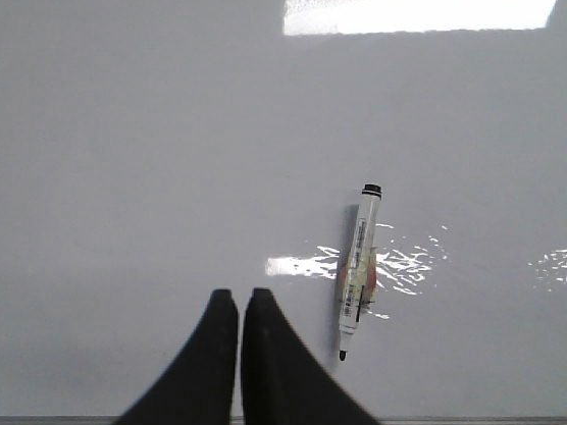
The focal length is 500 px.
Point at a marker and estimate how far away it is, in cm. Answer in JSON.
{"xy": [355, 283], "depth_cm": 38.5}
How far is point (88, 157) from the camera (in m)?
0.420
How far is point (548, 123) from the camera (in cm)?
43.8
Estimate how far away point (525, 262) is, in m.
0.419
